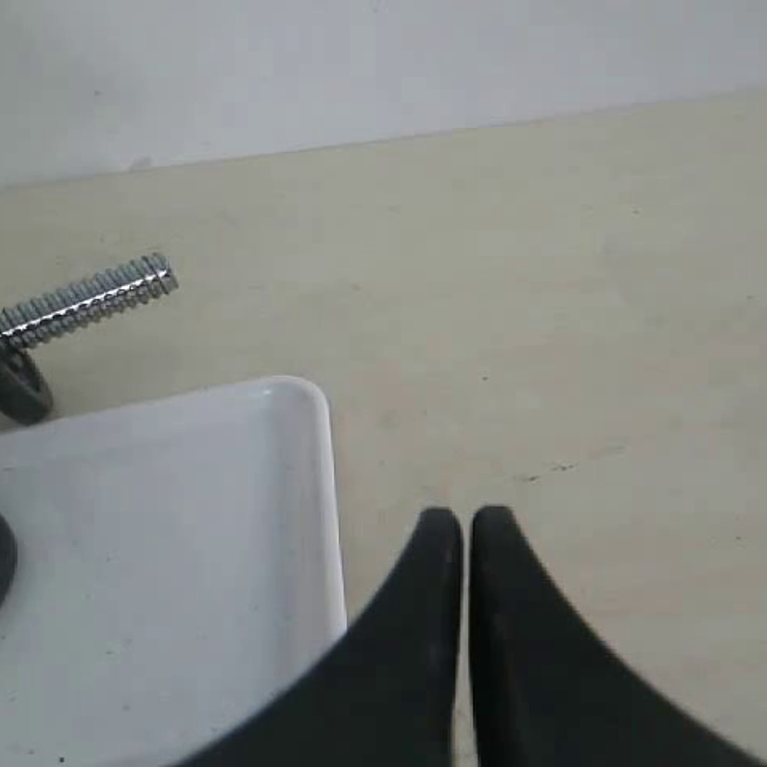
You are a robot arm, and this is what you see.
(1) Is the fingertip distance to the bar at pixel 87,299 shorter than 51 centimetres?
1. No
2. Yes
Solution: 2
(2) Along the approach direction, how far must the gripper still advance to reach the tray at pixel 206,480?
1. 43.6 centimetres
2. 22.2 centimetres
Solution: 2
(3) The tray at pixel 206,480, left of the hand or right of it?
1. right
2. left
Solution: 2
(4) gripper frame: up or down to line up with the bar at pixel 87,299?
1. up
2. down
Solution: 2
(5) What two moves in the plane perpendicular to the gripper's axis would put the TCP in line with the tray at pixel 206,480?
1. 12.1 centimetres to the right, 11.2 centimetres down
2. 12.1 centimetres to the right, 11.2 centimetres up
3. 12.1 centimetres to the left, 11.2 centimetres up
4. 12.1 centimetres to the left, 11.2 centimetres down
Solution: 4
